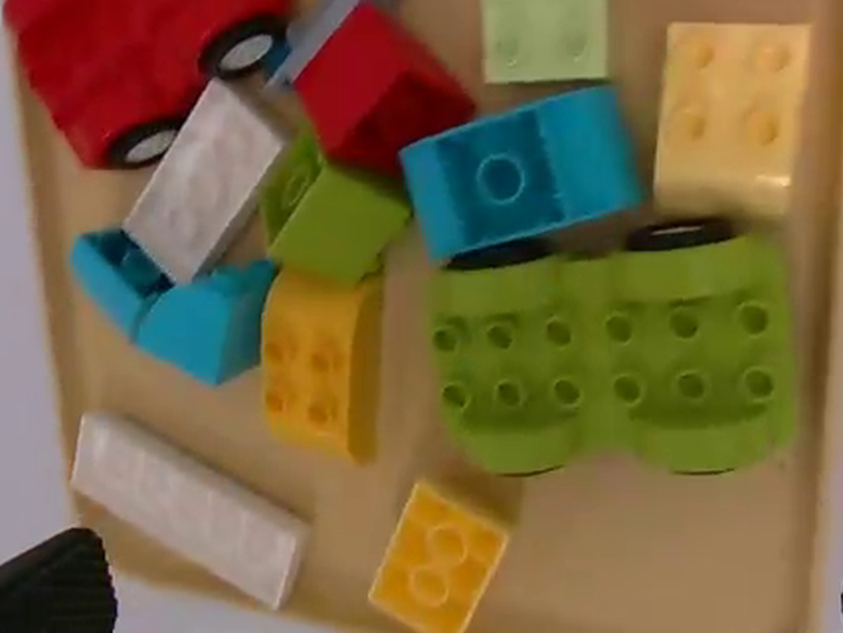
Q1. Question for the scene: gripper goes 13 centimeters ahead in its facing direction — is the tan tray @ (648, 586) still beyond it?
A) Yes B) No
A1. B) No

Q2. Estimate how far from the lens the yellow brick @ (735, 78) is.
A) 18 centimeters B) 5 centimeters C) 3 centimeters D) 10 centimeters
A2. A) 18 centimeters

Q3. Please give the three-axis offset from the jaws to the black wheel @ (244, 44).
A) 7 centimeters left / 4 centimeters up / 17 centimeters forward B) 7 centimeters right / 4 centimeters down / 17 centimeters forward C) 7 centimeters left / 4 centimeters down / 17 centimeters forward D) 7 centimeters right / 4 centimeters up / 17 centimeters forward
A3. A) 7 centimeters left / 4 centimeters up / 17 centimeters forward

Q4. pointing line of jaws within 5 centimeters of the tan tray @ (648, 586)
A) Yes B) No
A4. B) No

